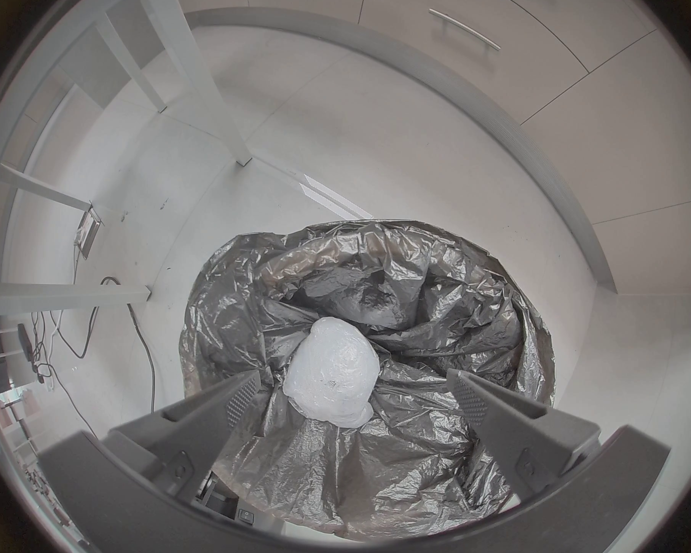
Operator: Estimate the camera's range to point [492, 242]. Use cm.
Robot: 38.7 cm.
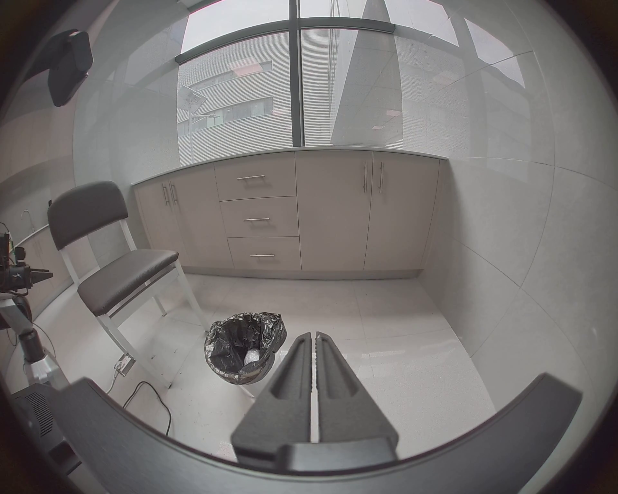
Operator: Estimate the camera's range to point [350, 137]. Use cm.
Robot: 106.0 cm.
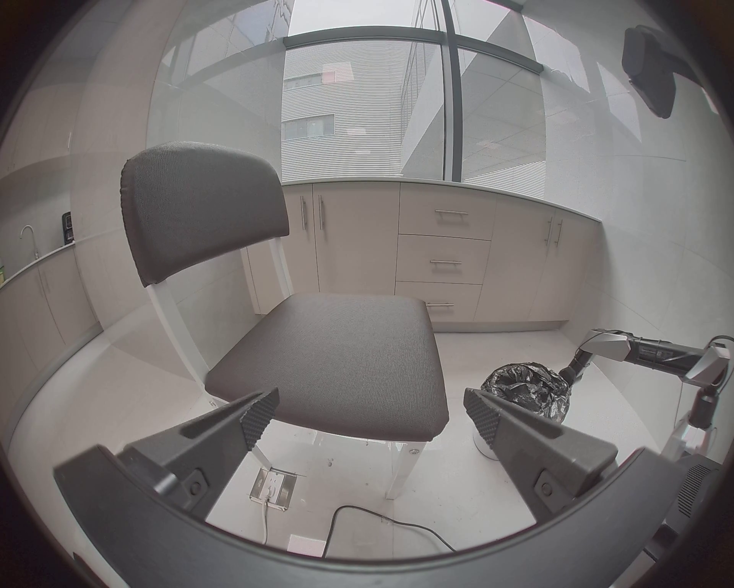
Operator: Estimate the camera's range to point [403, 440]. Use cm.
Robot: 21.3 cm.
